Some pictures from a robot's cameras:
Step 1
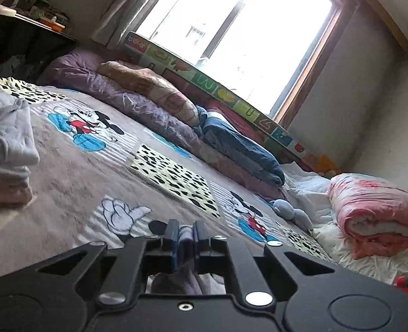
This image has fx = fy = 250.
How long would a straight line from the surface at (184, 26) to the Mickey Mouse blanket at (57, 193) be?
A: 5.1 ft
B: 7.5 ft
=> A
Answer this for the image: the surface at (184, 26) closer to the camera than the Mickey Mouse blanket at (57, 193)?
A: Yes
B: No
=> B
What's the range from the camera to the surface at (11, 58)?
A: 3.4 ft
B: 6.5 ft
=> A
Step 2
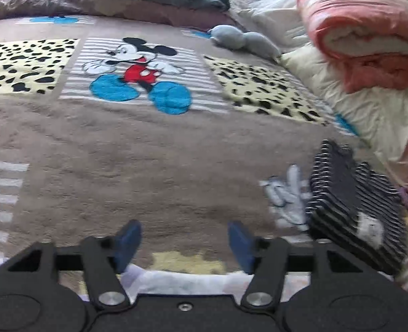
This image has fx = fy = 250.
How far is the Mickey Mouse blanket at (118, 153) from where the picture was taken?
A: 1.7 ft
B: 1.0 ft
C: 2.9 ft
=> B
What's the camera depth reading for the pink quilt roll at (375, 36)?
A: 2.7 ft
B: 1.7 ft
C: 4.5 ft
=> B
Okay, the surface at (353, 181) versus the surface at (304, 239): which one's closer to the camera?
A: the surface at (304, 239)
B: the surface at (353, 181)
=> A
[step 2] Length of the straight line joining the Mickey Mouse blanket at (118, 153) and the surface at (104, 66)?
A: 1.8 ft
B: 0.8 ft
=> B
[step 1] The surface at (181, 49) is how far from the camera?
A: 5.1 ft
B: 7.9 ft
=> A
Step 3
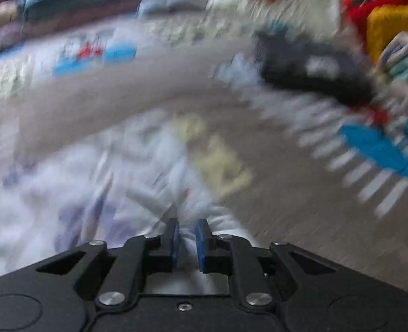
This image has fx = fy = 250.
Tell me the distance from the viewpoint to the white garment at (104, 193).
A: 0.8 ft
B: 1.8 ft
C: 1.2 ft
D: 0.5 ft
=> D
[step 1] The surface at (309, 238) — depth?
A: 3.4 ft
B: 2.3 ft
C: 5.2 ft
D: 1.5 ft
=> A
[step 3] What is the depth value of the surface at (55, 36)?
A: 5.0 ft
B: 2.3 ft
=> B
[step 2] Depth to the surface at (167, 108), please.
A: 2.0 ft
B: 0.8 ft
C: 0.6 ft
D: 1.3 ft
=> D
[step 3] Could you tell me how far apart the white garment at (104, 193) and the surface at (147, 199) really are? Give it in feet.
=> 0.1 ft
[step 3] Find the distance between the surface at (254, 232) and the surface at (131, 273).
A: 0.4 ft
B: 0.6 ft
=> A
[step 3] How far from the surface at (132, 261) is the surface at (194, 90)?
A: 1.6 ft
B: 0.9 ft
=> B
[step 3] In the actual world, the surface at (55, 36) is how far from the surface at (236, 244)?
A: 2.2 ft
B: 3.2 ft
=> B
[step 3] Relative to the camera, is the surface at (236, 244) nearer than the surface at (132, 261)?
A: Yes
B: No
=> B
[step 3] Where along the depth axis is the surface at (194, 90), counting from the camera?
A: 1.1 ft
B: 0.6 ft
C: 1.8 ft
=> A
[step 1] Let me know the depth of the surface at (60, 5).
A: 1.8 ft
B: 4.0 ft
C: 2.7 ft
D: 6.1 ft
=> B
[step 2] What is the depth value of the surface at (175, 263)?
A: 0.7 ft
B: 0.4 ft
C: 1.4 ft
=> A
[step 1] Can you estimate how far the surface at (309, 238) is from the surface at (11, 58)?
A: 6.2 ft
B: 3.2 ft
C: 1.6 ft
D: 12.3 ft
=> A
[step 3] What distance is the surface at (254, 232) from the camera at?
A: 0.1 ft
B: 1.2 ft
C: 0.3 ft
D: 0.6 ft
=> D
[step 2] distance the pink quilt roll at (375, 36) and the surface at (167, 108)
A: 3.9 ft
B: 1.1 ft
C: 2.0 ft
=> C
